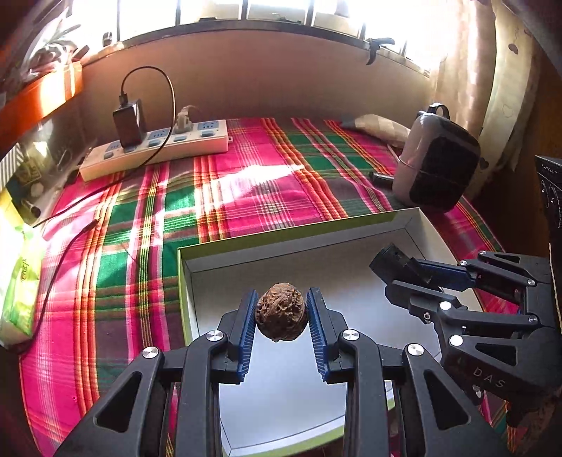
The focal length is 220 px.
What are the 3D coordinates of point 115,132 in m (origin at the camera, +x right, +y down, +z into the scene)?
(-0.380, -0.244, 0.345)

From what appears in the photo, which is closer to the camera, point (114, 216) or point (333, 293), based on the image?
point (333, 293)

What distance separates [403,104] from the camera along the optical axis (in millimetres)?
468

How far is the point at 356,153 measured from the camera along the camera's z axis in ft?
1.111

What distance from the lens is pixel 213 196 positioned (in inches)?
8.97

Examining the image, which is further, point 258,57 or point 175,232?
point 258,57

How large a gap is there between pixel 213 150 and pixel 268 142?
92 millimetres

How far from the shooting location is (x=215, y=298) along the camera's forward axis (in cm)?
15.7

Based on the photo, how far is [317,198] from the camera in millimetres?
245

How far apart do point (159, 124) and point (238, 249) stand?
0.414 meters

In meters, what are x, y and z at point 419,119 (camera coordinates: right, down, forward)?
(0.163, -0.140, 0.188)

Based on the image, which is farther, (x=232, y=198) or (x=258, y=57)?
(x=258, y=57)

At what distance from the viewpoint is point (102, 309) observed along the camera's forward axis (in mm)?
134

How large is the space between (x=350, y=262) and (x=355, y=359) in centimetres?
13.4

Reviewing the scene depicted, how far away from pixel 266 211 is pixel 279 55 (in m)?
0.381

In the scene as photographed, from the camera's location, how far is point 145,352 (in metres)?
0.063

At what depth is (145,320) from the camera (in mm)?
138

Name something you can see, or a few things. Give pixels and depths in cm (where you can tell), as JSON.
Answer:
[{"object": "brown wrinkled walnut", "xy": [280, 315], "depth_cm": 9.8}, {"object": "green tissue pack", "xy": [17, 281]}, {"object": "plaid cloth", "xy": [245, 183], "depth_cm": 24.5}, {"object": "open box", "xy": [245, 253], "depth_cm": 16.9}, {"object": "white power strip", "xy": [154, 147], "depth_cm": 25.0}]
